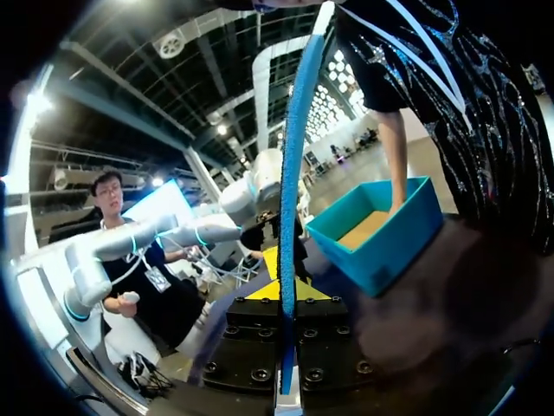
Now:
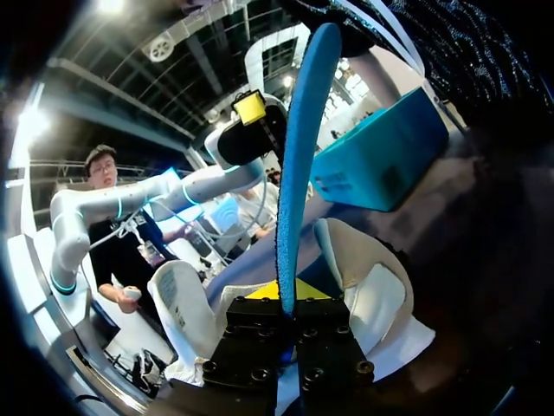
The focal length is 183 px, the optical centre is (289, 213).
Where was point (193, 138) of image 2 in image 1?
[193, 138]
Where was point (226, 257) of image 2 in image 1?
[219, 269]
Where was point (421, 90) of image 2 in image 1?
[429, 183]
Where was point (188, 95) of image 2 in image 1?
[192, 95]
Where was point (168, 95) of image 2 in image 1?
[173, 93]
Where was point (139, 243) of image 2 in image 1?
[146, 269]
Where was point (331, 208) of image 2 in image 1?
[329, 267]
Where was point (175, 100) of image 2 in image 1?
[179, 99]
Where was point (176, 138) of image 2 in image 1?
[176, 136]
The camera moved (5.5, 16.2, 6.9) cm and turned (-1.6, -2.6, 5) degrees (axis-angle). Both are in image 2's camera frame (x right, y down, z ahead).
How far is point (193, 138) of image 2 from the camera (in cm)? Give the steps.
Match in image 1: (193, 138)
Lens distortion: too large to triangulate
Estimated depth ≈ 595.4 cm
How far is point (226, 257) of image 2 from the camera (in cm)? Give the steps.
Match in image 1: (219, 269)
Lens distortion: too large to triangulate
Estimated depth ≈ 254.6 cm
